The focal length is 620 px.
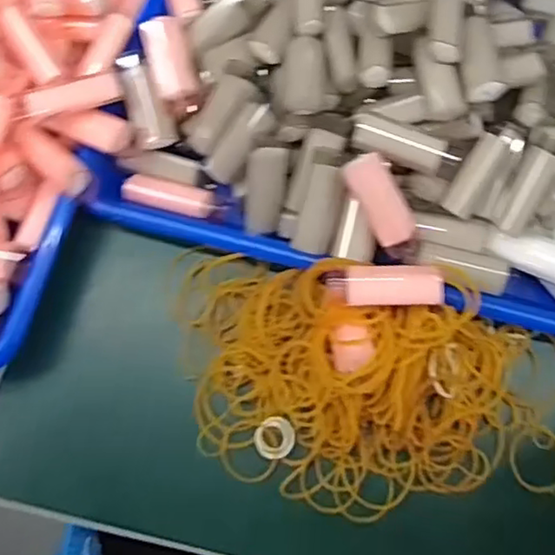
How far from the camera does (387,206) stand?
0.33m

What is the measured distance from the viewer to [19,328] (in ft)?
1.21

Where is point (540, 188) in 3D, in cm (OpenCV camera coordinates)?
(14.5, -5.0, 32.2)

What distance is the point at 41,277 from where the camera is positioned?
0.37 m

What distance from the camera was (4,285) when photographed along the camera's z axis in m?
0.37

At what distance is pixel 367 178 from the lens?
0.33 metres

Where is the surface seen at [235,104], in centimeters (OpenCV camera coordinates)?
(-2.4, -10.3, 35.6)

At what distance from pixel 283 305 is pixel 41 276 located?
13.8 cm

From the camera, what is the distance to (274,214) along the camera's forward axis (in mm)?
364

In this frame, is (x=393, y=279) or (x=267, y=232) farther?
(x=267, y=232)

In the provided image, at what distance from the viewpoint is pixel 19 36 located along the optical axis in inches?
14.04

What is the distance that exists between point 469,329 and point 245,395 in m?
0.13

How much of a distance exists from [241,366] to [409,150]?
0.16 metres

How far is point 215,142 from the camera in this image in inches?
14.63

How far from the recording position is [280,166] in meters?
0.35

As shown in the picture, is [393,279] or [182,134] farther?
[182,134]

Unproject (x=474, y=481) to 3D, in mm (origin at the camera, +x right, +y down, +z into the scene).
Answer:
(110, 109, 353)

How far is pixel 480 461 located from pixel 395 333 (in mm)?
89

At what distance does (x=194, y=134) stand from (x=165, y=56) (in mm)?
50

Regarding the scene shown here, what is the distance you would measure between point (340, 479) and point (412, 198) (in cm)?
16.0
